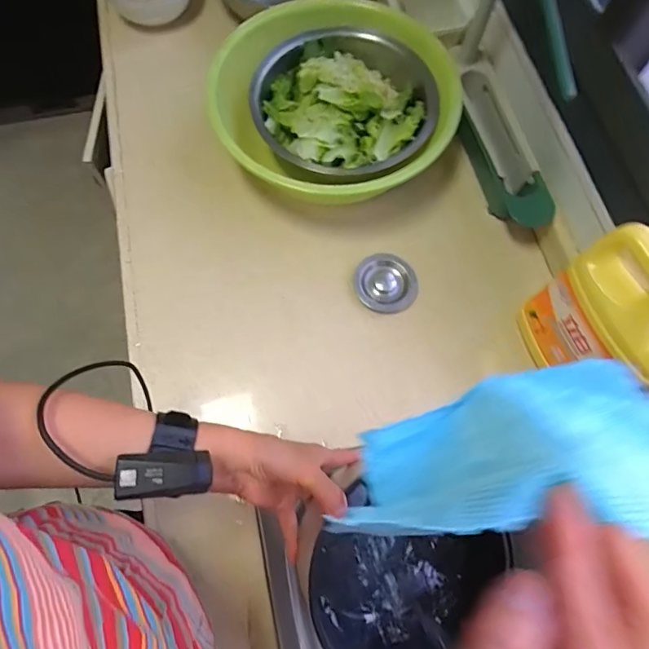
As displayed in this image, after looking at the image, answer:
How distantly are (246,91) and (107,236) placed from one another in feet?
3.663

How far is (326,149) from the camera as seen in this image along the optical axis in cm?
62.3

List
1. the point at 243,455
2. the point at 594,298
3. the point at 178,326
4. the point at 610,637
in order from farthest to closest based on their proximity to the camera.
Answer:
1. the point at 178,326
2. the point at 594,298
3. the point at 243,455
4. the point at 610,637

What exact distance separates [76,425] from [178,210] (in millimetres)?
405

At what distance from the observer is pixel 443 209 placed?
26.89 inches

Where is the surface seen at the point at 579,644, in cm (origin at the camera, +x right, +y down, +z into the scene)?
(8.5, 10.7, 15.4)

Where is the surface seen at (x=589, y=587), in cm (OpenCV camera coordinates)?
(9.4, 9.3, 16.4)

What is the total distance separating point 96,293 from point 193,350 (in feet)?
3.976

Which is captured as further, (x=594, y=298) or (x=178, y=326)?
(x=178, y=326)

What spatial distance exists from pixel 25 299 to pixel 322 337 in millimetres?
1446

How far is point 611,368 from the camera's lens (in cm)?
36.9

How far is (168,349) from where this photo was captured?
2.006 ft

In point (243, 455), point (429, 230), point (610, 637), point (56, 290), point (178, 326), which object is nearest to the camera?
point (610, 637)

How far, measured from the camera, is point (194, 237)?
0.672 m

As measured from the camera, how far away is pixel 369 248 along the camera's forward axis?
0.668 meters

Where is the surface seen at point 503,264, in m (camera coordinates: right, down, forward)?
(0.255, -0.085, 0.658)

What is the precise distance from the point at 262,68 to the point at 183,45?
0.918 feet

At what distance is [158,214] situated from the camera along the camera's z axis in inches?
26.60

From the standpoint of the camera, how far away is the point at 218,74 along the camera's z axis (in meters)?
0.650

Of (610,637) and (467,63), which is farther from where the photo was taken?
(467,63)

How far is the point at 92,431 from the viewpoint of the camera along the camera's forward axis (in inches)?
14.41

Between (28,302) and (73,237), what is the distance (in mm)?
272

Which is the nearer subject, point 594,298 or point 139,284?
point 594,298
